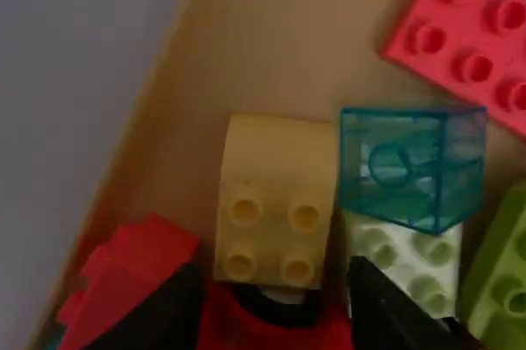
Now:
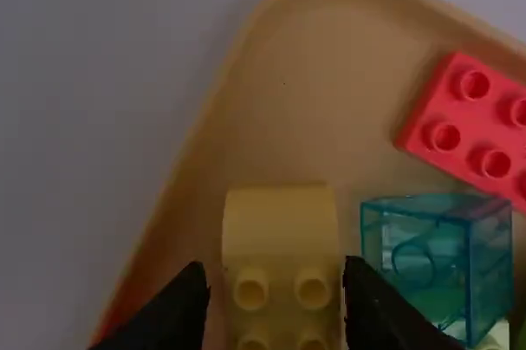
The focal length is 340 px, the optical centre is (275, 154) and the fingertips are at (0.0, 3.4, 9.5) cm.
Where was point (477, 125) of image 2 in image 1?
[462, 28]
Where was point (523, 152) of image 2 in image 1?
[505, 58]
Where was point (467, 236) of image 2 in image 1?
[442, 129]
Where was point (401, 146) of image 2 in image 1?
[385, 54]
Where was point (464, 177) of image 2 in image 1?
[444, 83]
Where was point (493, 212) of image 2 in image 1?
[470, 112]
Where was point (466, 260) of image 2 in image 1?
[440, 152]
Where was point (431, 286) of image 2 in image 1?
[404, 184]
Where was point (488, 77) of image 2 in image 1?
out of view
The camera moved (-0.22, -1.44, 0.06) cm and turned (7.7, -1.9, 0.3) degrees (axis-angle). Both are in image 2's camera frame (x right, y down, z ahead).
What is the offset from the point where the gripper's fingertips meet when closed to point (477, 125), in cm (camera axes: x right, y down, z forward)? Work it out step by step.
In image 1: (462, 28)
Lens distortion: small
With the camera's turn undone = (462, 28) rotated by (-7.7, 1.9, -0.3) degrees = (469, 75)
Shift in y = 75 - 125 = -50 px
Pixels from centre = 75 - 154 = -79 px
Depth = (focal length * move down - pixels from centre * move ahead) / shift = (340 * (-1.44) - (-79) * 0.06) / (-50) = (-489.6 - (-4.74)) / (-50) = -484.86 / (-50) = 9.7 cm
Right of the camera ≈ 5.9 cm
Down from the camera ≈ -0.9 cm
Offset = (right, down, depth) - fingertips = (5.9, -0.9, 9.7) - (0.0, 3.4, 9.5) = (5.9, -4.3, 0.2) cm
Between the fingers? no
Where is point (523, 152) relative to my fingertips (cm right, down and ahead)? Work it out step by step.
In image 1: (505, 58)
Lens distortion: small
With the camera's turn undone = (505, 58) rotated by (-7.7, 1.9, -0.3) degrees = (514, 103)
Shift in y = 103 - 152 = -49 px
Pixels from centre = 103 - 154 = -51 px
Depth = (focal length * move down - pixels from centre * move ahead) / shift = (340 * (-1.44) - (-51) * 0.06) / (-49) = (-489.6 - (-3.06)) / (-49) = -486.54 / (-49) = 9.9 cm
Right of the camera ≈ 7.4 cm
Down from the camera ≈ -0.1 cm
Offset = (right, down, depth) - fingertips = (7.4, -0.1, 9.9) - (0.0, 3.4, 9.5) = (7.4, -3.5, 0.4) cm
Between the fingers? no
